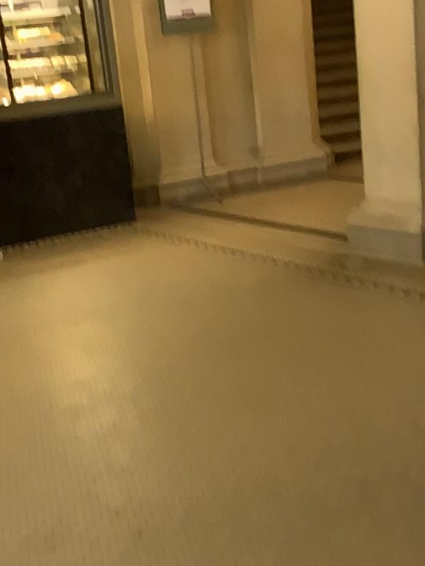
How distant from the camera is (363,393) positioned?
3988mm

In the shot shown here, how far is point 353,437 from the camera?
358cm

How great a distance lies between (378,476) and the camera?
128 inches

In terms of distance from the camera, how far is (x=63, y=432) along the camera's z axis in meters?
3.90

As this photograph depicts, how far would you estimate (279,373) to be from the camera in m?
4.29

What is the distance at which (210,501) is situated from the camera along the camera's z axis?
10.5ft
